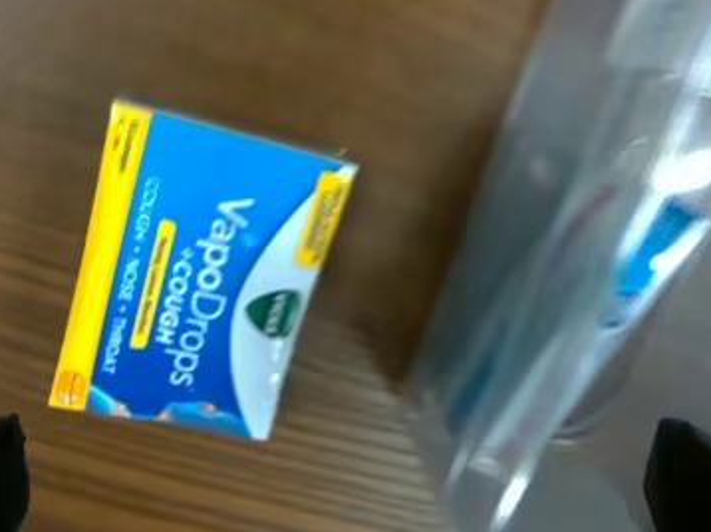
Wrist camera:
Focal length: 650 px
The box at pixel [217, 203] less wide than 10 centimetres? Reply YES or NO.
YES
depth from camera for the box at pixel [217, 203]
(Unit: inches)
roughly 8.3 inches
